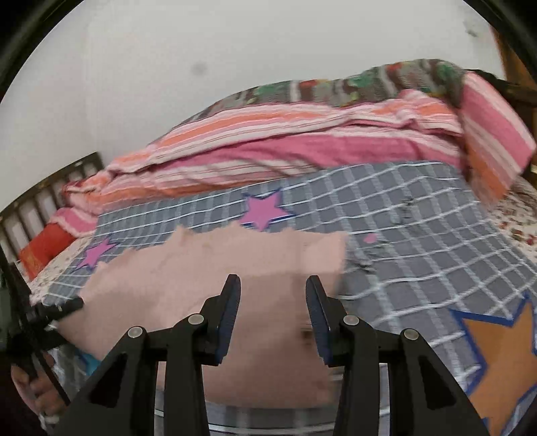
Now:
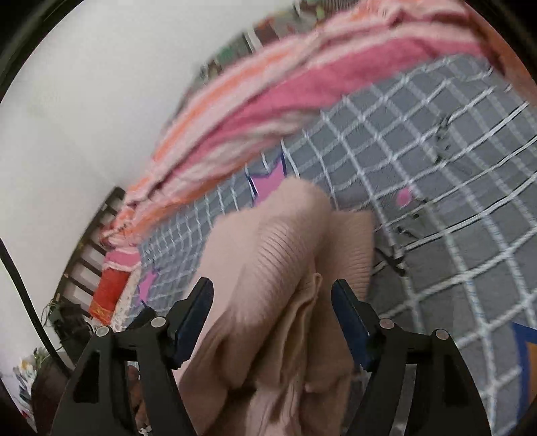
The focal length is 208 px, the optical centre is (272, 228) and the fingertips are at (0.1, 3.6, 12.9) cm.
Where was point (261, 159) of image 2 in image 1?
[262, 185]
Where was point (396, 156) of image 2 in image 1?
[370, 213]
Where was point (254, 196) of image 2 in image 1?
[244, 211]
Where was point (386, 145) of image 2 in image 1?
[366, 205]
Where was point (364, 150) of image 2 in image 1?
[348, 203]
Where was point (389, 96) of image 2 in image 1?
[377, 175]
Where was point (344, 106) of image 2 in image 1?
[342, 171]
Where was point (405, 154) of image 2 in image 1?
[377, 214]
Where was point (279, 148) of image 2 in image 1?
[280, 182]
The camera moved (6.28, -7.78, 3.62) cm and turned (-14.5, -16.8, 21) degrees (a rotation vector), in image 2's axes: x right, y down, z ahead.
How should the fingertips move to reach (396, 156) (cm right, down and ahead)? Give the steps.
Match in image 1: (370, 213)
Lens distortion: too large to triangulate
Depth by eye ≈ 18.8 cm
Right of the camera ≈ 13.5 cm
Down from the camera ≈ -8.0 cm
Offset = (right, down, depth) - fingertips = (13.5, -8.0, 18.8) - (0.1, 3.6, 12.9) = (13.4, -11.6, 5.9) cm
Between the fingers? no
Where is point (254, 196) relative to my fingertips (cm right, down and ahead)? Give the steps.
Match in image 1: (244, 211)
Lens distortion: small
Without the rotation = (244, 211) rotated by (14.5, 16.8, -21) degrees = (290, 157)
Disparity in y = 157 - 196 = -39 px
Pixels from centre = 157 - 228 = -71 px
Depth = (focal length · move down - pixels from centre · move ahead) / disparity = (208 · (-7.78) - (-71) · 3.62) / (-39) = (-1618.24 - (-257.02)) / (-39) = -1361.22 / (-39) = 34.9 cm
Right of the camera = (x - centre x) · depth / focal length = (254 - 272) · 34.9 / 208 = -3.0 cm
Down from the camera = (y - centre y) · depth / focal length = (196 - 228) · 34.9 / 208 = -5.4 cm
Offset = (right, down, depth) - fingertips = (-3.0, -5.4, 34.9) - (0.1, 3.6, 12.9) = (-3.1, -9.0, 22.0) cm
Between the fingers? no
